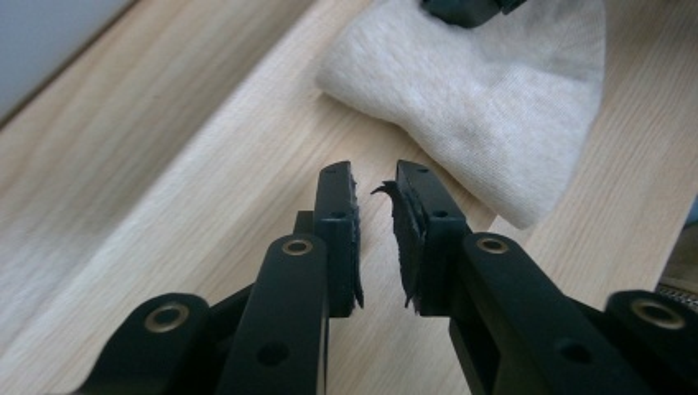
Guess how far the point at x=665, y=27 is from the lens. Give it in millimeters.
Answer: Looks like 166 mm.
Identify the one closer to the camera: the point at x=468, y=379 or the point at x=338, y=81.
Answer: The point at x=468, y=379 is closer.
Estimate depth: the point at x=241, y=104. Give it in millimeters.
Answer: Looks like 124 mm.
Please tell me the depth of the point at x=374, y=114 as seen from the camera. Give it in millimeters.
Answer: Looks like 114 mm.
From the camera, how far is the point at x=298, y=58? Give it in millimeters.
Answer: That's 130 mm.
Now find how far the point at x=298, y=58 is from the point at x=241, y=104. Give it in millimeters.
Answer: Close to 27 mm.
